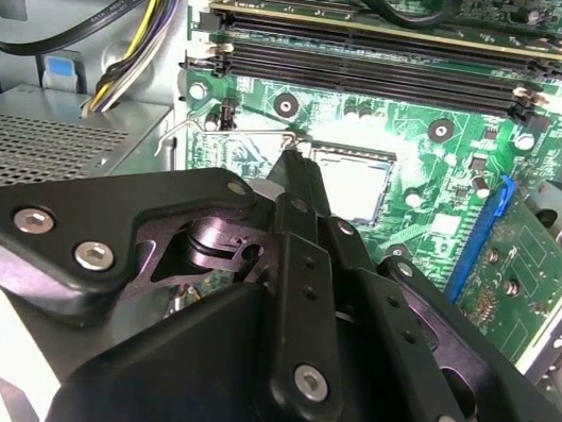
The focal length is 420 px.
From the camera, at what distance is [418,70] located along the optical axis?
186 mm

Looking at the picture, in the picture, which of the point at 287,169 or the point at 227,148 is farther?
the point at 227,148

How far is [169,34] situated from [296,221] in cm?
13.6

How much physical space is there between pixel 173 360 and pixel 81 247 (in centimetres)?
2.5

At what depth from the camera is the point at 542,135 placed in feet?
0.654

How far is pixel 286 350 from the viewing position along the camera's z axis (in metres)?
0.067

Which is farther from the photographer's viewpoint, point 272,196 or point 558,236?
point 558,236

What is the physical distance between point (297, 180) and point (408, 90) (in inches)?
3.23

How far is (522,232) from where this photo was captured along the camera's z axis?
189 mm

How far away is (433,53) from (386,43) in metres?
0.021

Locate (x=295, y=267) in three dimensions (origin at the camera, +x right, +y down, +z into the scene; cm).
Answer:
(0.3, 1.2, 9.0)

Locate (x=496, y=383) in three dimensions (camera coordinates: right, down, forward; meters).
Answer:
(0.047, 0.037, 0.093)

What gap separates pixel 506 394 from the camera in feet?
0.292

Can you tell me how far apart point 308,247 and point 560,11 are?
0.154 meters

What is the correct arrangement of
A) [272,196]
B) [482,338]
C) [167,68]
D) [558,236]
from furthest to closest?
[167,68], [558,236], [272,196], [482,338]

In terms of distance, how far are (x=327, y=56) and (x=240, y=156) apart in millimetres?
68

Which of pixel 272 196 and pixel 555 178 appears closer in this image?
pixel 272 196

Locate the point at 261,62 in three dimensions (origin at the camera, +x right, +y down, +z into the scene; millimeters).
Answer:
(-9, -68, 190)

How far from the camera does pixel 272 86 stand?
0.655 ft

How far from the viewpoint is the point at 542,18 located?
17.0cm

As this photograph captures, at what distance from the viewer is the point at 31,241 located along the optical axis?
0.213 ft

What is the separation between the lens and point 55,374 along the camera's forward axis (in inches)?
2.32

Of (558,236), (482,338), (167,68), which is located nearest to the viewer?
(482,338)
